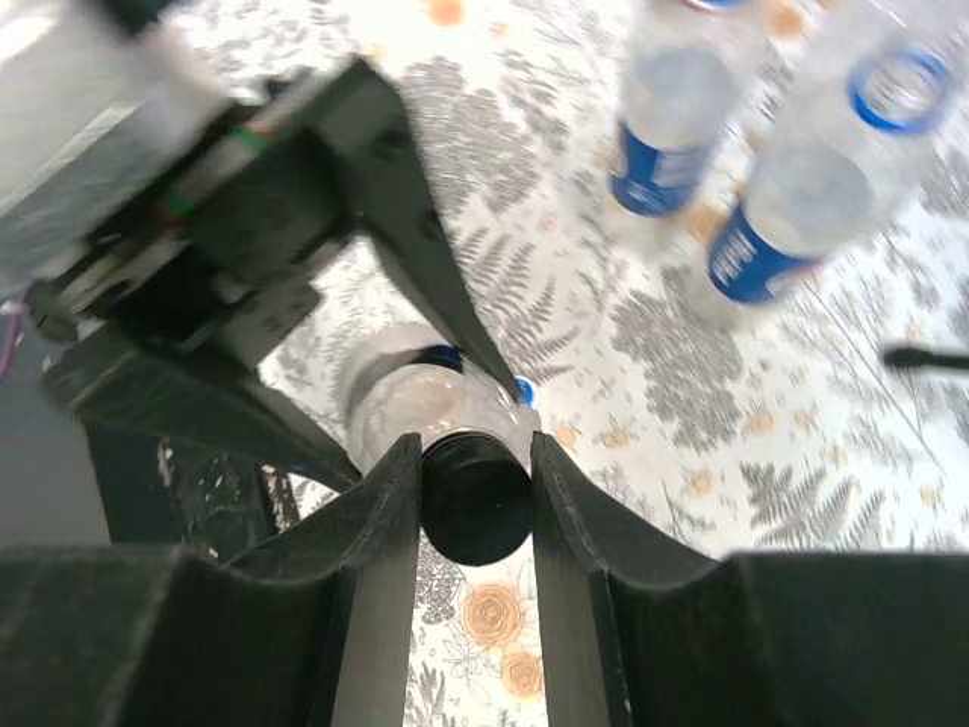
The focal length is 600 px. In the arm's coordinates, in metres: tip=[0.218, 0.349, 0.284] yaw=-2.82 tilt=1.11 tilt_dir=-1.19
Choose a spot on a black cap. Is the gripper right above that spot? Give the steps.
Black cap: pixel (476, 492)
Going straight down, the gripper lands at: (479, 446)
Gap right in the picture: about 0.000 m
Gap up in the picture: about -0.012 m
Picture right, in the arm's axes = (cos(yaw), sin(yaw)) = (cos(-2.82), sin(-2.82)) = (-0.949, -0.316)
Picture up, in the arm's axes = (-sin(yaw), cos(yaw)) = (0.316, -0.949)
Move = gap right * picture right + gap up * picture up = 0.000 * (-0.949, -0.316) + (-0.012) * (0.316, -0.949) = (-0.004, 0.011) m
Goal = tip + move = (0.218, 0.349) + (-0.004, 0.011) = (0.214, 0.360) m
Distance to move = sqrt((-0.004)^2 + 0.011^2) = 0.012 m
Lined up (within 0.02 m)? 0.012 < 0.02, so yes
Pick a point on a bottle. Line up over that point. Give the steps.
Bottle: pixel (694, 49)
Going straight down, the gripper lands at: (479, 446)
Gap right in the picture: about 0.079 m
Gap up in the picture: about 0.167 m
Picture right, in the arm's axes = (cos(yaw), sin(yaw)) = (cos(-2.82), sin(-2.82)) = (-0.949, -0.316)
Picture up, in the arm's axes = (-sin(yaw), cos(yaw)) = (0.316, -0.949)
Move = gap right * picture right + gap up * picture up = 0.079 * (-0.949, -0.316) + 0.167 * (0.316, -0.949) = (-0.022, -0.183) m
Goal = tip + move = (0.218, 0.349) + (-0.022, -0.183) = (0.196, 0.166) m
Distance to move = sqrt((-0.022)^2 + (-0.183)^2) = 0.184 m
Lined up to begin with (within 0.02 m)? 0.184 >= 0.02, so no
